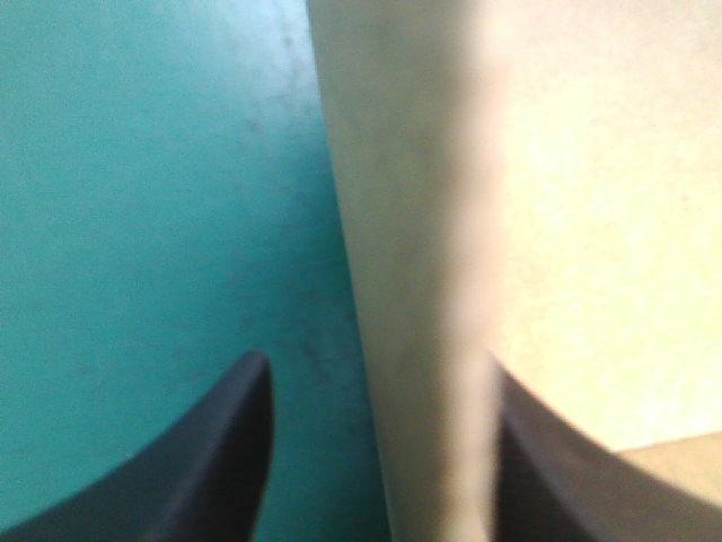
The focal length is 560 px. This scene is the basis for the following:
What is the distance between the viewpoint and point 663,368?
6.87 inches

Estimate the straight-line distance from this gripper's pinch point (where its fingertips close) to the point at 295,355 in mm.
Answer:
69

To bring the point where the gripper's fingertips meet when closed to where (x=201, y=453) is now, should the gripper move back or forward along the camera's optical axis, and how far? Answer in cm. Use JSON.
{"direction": "back", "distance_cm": 4.2}

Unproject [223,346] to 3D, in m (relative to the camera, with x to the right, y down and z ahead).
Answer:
(-0.044, 0.034, 0.184)

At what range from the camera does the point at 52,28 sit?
158 mm

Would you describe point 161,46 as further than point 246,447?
Yes

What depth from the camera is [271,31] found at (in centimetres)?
15.9

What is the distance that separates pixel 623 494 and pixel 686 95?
128 mm

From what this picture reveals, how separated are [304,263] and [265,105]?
0.050 m

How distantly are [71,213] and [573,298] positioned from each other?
0.503ft

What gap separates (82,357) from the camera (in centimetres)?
18.5

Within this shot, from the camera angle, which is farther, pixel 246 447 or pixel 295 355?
pixel 295 355

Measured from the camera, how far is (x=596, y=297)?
0.166 metres

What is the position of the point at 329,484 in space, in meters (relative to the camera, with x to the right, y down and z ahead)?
(-0.009, 0.085, 0.198)

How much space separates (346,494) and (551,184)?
127 mm

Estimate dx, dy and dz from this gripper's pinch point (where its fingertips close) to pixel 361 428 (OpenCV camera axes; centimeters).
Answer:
(0.0, 3.2, 7.3)

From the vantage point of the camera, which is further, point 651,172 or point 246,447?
point 651,172

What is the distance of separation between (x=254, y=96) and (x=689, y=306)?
145 mm

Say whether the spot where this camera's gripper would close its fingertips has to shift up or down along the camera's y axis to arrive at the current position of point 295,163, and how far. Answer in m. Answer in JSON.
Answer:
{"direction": "up", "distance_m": 0.056}

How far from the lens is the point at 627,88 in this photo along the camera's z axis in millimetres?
153

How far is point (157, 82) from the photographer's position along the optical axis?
162 millimetres

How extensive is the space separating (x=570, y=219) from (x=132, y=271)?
13.3cm

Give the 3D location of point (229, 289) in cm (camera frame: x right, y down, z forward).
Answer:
(-4.1, 1.5, 17.9)

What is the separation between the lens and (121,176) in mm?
169

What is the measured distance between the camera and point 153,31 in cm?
15.8
